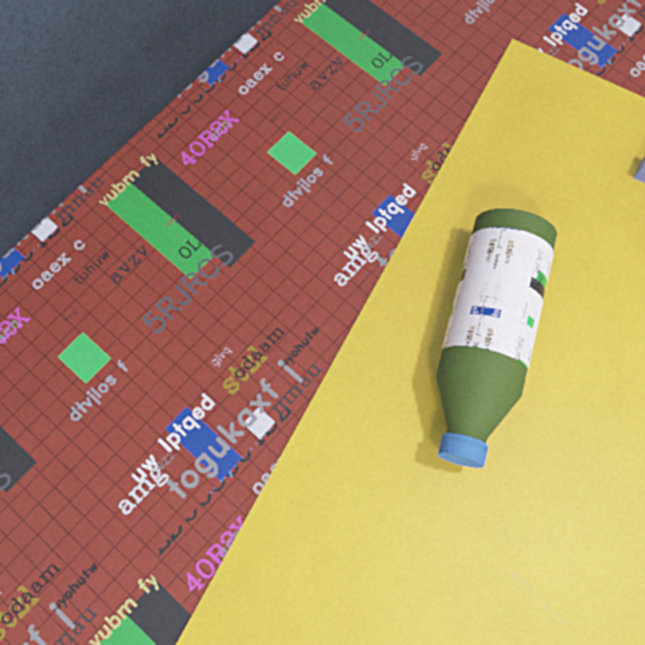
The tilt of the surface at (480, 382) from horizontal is 26 deg.
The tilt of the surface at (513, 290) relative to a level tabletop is 8 deg.
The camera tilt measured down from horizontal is 72 deg.
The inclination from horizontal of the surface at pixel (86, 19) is 90 deg.
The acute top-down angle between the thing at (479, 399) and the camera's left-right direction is 74 deg.
